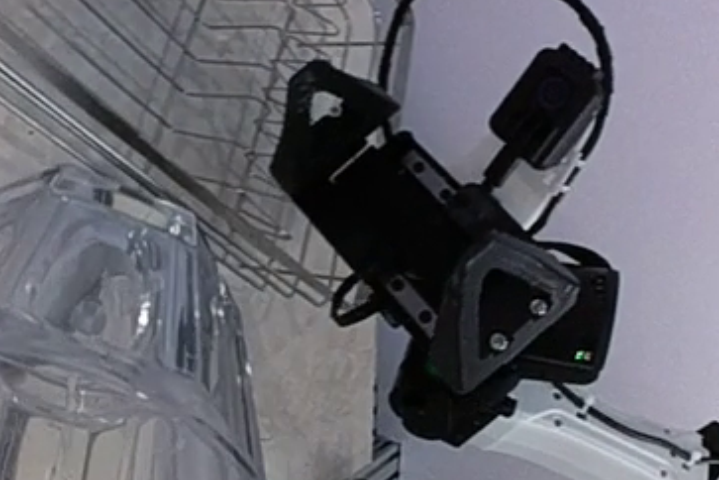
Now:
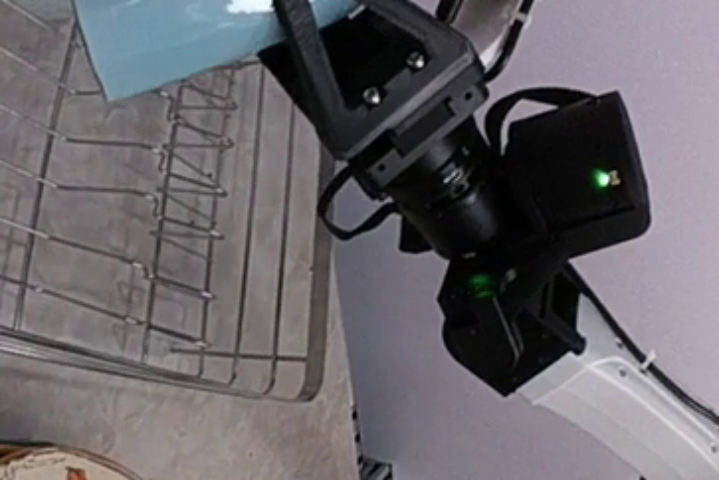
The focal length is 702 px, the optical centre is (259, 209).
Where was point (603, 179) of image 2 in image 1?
moved
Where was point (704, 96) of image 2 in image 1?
[715, 131]
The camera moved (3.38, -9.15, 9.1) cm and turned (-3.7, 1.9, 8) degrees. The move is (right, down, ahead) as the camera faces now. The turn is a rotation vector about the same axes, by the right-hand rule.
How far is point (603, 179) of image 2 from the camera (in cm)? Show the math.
In image 1: it moved, so can't triangulate
Depth by eye ≈ 30.5 cm
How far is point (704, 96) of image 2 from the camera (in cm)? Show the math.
In image 1: (715, 131)
Lens distortion: too large to triangulate
Depth by eye ≈ 61.2 cm
